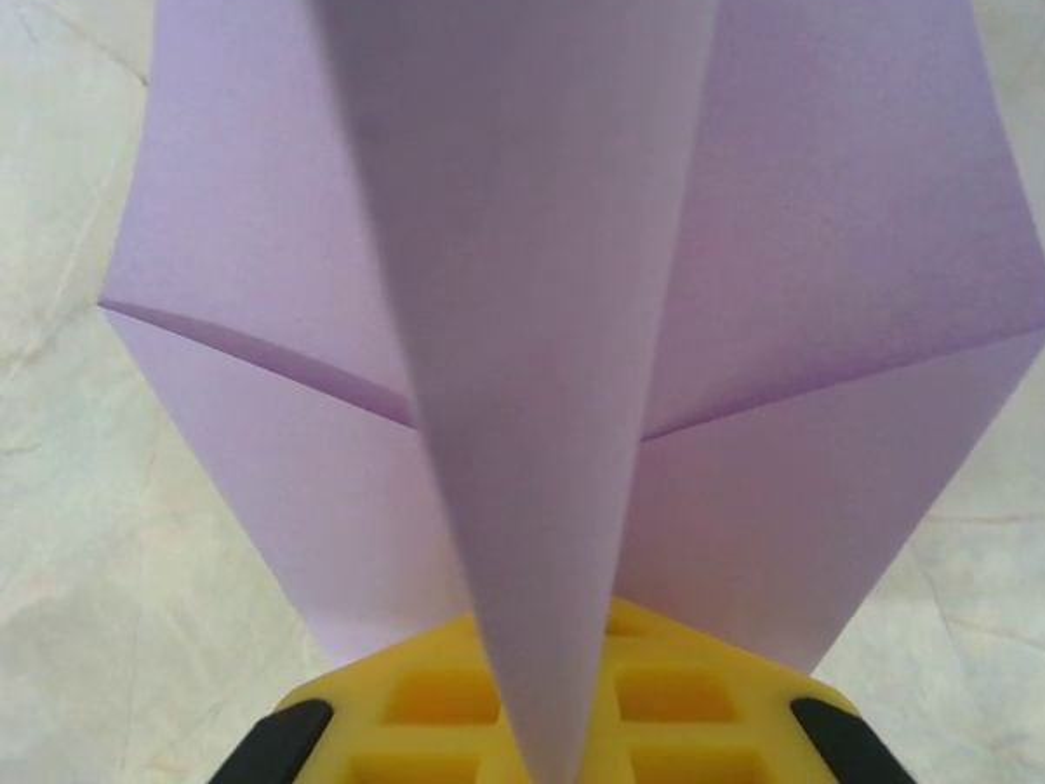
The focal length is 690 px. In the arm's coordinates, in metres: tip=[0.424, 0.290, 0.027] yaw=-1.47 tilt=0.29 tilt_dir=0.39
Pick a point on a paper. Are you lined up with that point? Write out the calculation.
Paper: at (812, 376)
Where the gripper would land: (565, 583)
Gap right in the image ≈ 0.034 m
Gap up in the image ≈ 0.033 m
Image right, in the arm's axes = (cos(yaw), sin(yaw)) = (cos(-1.47), sin(-1.47)) = (0.101, -0.995)
Image up, in the arm's axes = (-sin(yaw), cos(yaw)) = (0.995, 0.101)
Move = gap right × image right + gap up × image up = 0.034 × (0.101, -0.995) + 0.033 × (0.995, 0.101) = (0.036, -0.030) m
Target = tip + move = (0.424, 0.290) + (0.036, -0.030) = (0.460, 0.260) m
Distance to move = √(0.036² + (-0.030)²) = 0.047 m
Lined up (within 0.02 m)? 0.047 ≥ 0.02, so no
